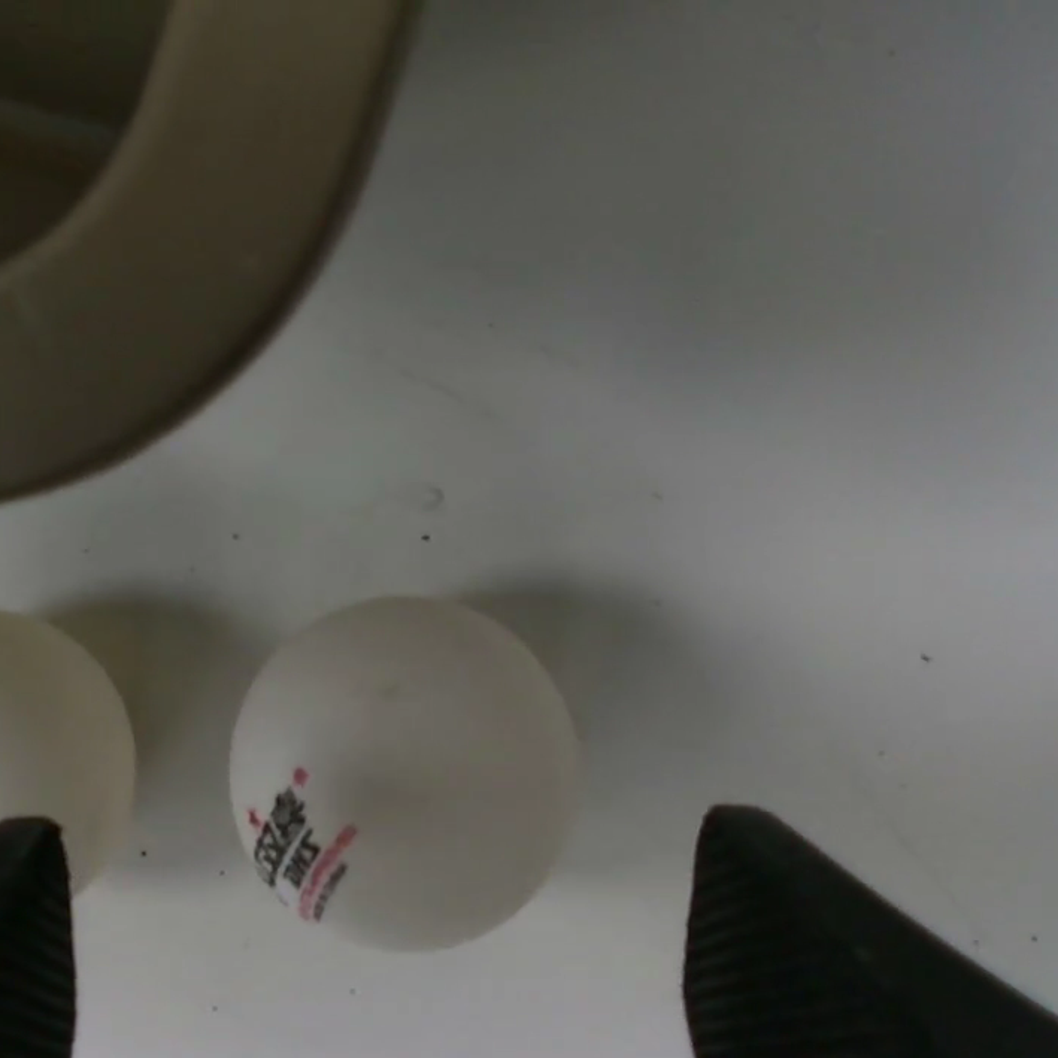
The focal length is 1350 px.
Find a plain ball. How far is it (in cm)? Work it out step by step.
Pixel: (403, 755)
Opposite edges: (404, 599), (404, 949)
Size in the image = 949 − 599 = 350 px
Real size ≈ 3.8 cm
Distance from the camera = focal length × real size / size in the image = 1350 × 3.8 / 350 = 14.7 cm
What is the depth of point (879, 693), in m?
0.169
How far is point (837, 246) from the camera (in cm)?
16.6
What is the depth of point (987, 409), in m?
0.165
